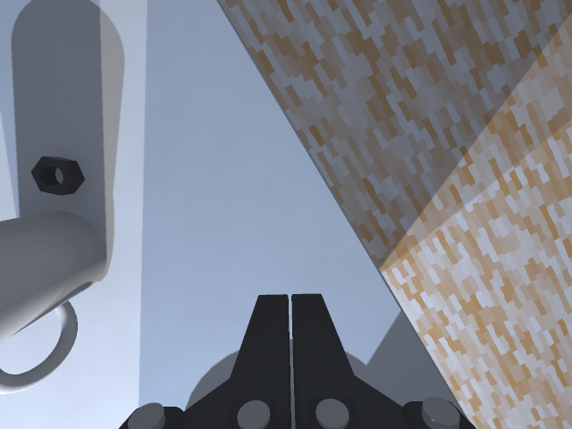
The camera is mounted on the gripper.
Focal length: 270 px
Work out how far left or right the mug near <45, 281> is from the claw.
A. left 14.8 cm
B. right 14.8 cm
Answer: A
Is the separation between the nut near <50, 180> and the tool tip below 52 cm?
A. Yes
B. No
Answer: A
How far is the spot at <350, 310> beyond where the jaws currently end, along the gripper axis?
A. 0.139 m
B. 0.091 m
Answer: A
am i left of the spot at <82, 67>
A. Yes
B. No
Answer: B
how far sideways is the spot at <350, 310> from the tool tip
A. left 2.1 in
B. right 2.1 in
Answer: B
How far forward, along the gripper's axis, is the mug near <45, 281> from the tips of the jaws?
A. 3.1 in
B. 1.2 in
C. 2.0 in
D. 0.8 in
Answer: A
